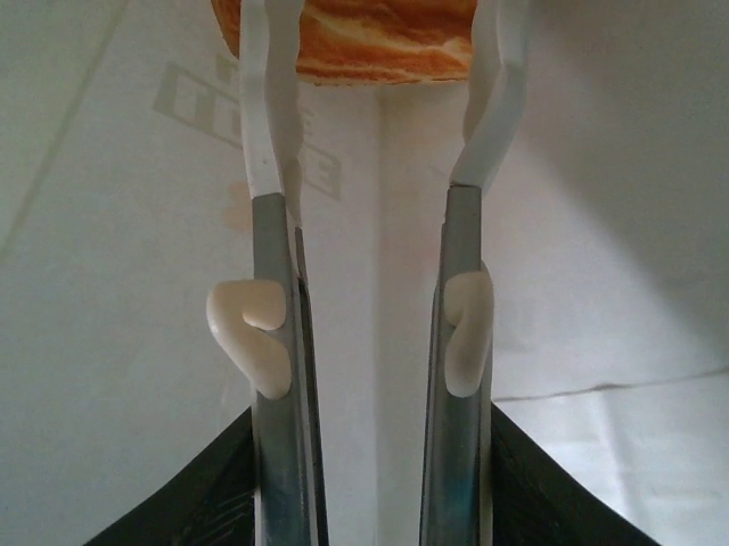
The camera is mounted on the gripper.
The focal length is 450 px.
Input: The spot at 236,347 — depth (centimetres)? No need to be exact.
Output: about 7 cm
Input: The spot at 633,79 — depth (centimetres)? No need to be exact.
Output: about 15 cm
Input: The spot at 441,360 — depth (centimetres)? No need to be exact.
Output: about 7 cm
Input: The spot at 361,182 — depth (centimetres)? No need to be exact.
Output: about 26 cm
Input: The spot at 392,464 — depth (centimetres)? No need to be exact.
Output: about 24 cm
Input: The spot at 263,253 — depth (centimetres)? No need to be exact.
Output: about 8 cm
Input: How far is the spot at 441,360 located from the spot at 633,79 (centimetres)? No need to be exact.
Output: about 14 cm
Input: Looking at this photo, what's the depth of the spot at 400,529 (centimetres)? No need to be exact.
Output: about 24 cm
